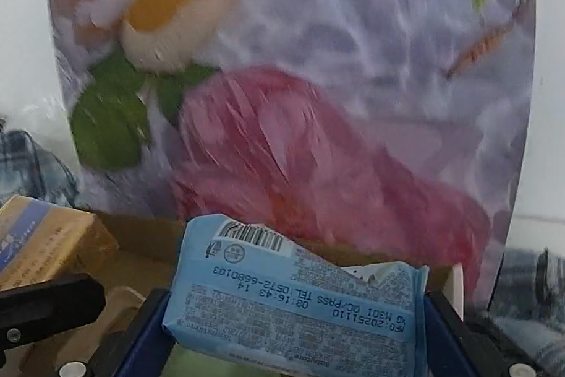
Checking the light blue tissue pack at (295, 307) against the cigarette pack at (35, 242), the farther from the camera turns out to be the cigarette pack.
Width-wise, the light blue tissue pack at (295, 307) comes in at 0.03m.
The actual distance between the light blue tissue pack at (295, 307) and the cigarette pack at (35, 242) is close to 0.11m.
